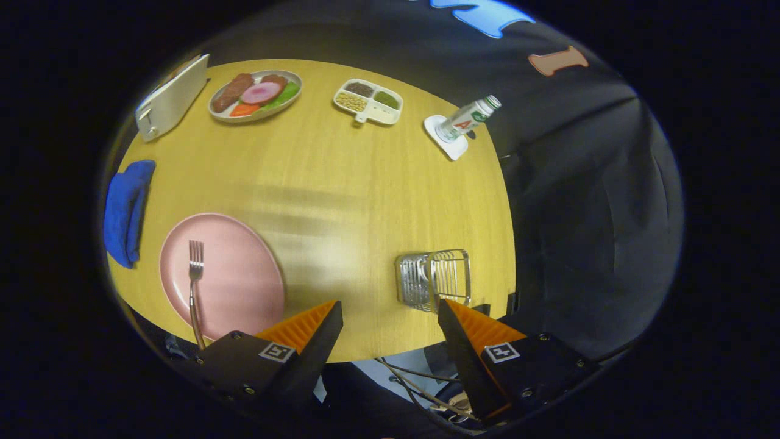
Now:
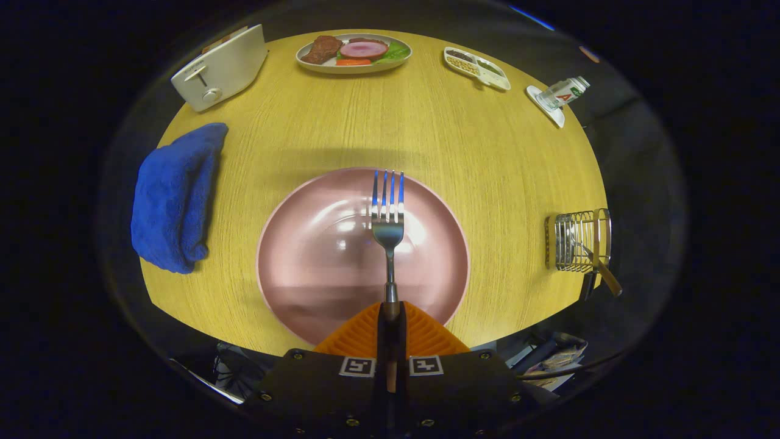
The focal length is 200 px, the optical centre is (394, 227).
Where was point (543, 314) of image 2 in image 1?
[405, 348]
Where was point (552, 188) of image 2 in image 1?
[413, 226]
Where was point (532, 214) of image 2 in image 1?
[376, 254]
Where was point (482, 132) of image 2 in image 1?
[333, 175]
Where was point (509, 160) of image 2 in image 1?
[357, 200]
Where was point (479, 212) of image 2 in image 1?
[305, 250]
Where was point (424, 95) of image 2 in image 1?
[291, 141]
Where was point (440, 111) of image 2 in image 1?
[298, 157]
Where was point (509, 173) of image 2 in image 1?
[351, 214]
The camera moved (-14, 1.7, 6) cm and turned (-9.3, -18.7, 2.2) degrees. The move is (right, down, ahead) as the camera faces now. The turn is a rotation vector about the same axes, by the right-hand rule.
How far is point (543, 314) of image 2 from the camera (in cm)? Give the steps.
Same point in image 1: (405, 348)
Lens distortion: too large to triangulate
Depth by eye ≈ 25.0 cm
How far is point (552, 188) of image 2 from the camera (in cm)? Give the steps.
Same point in image 1: (413, 226)
Lens distortion: too large to triangulate
Depth by eye ≈ 27.8 cm
